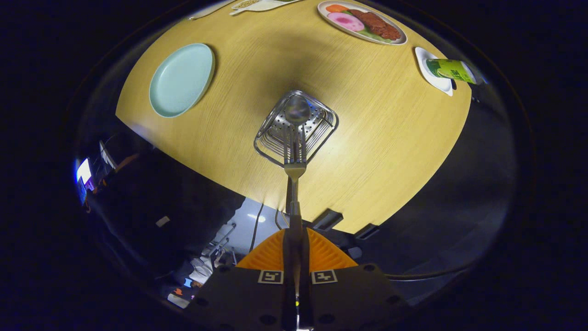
Comparing the spot at pixel (226, 239) and the metal fork at (294, 172), the more distant object is the spot at pixel (226, 239).
In the comparison between the wooden table at (391, 138) and the spot at pixel (349, 277), the closer to the camera is the spot at pixel (349, 277).
Comparing the spot at pixel (229, 169) with the spot at pixel (310, 244), the object at greater depth is the spot at pixel (229, 169).
Relative to the camera, the spot at pixel (276, 170) sits at a depth of 30.6 cm.
